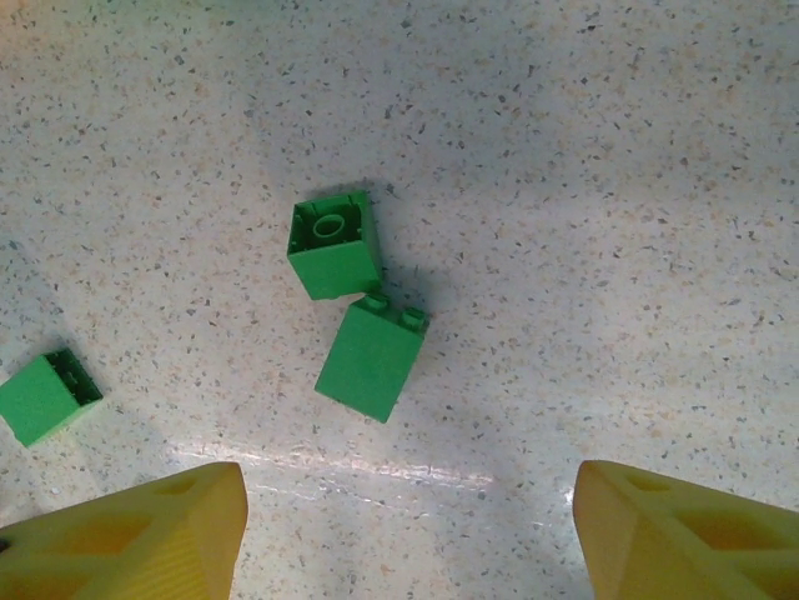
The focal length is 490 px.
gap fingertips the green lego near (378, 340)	4 in
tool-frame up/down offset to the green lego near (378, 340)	down 1 in
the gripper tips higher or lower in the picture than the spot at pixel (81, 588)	higher
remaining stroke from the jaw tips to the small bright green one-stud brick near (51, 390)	5 in
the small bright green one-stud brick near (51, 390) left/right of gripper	left
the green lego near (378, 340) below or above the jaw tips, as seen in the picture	above
